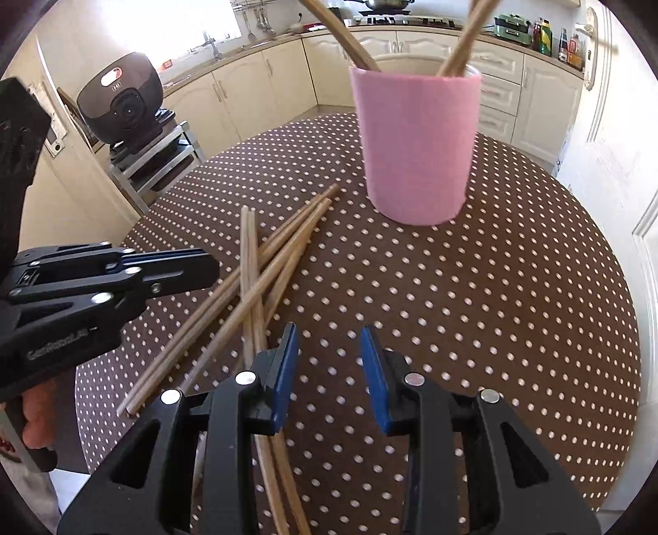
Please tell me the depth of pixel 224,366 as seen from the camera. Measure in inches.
5.6 inches

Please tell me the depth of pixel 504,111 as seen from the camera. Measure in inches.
40.9 inches

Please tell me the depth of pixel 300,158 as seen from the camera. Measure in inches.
10.1 inches

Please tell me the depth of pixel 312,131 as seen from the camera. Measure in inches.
11.3 inches

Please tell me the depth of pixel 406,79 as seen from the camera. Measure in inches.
3.6 inches

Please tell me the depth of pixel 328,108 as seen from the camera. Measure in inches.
73.2 inches

